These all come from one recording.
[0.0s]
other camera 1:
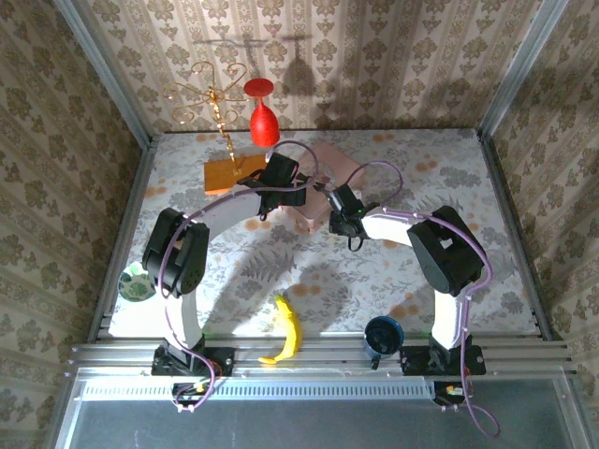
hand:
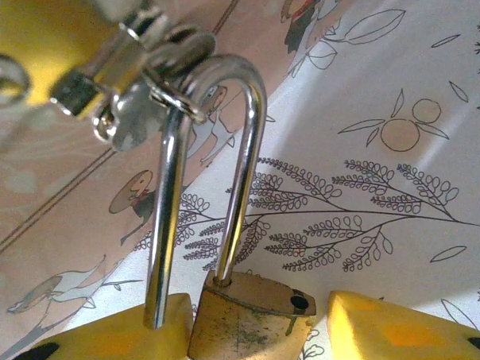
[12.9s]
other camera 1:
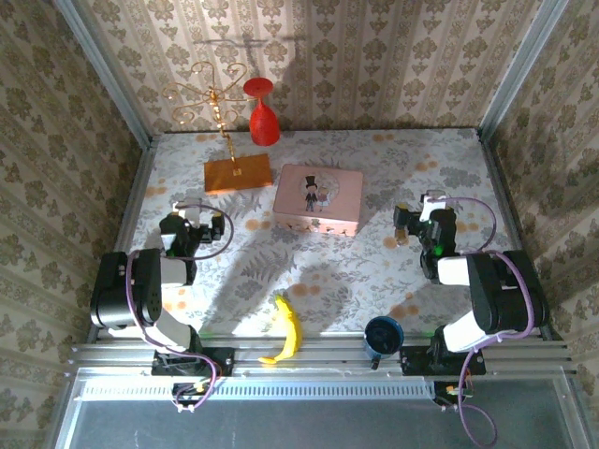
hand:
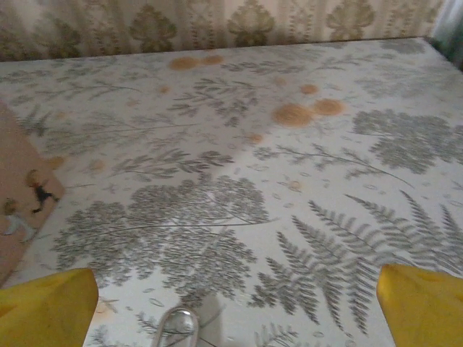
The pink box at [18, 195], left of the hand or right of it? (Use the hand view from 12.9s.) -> The answer is left.
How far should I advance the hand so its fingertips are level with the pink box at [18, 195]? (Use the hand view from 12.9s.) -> That'd be 3.8 in.
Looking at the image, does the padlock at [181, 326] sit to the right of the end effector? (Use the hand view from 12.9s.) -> no
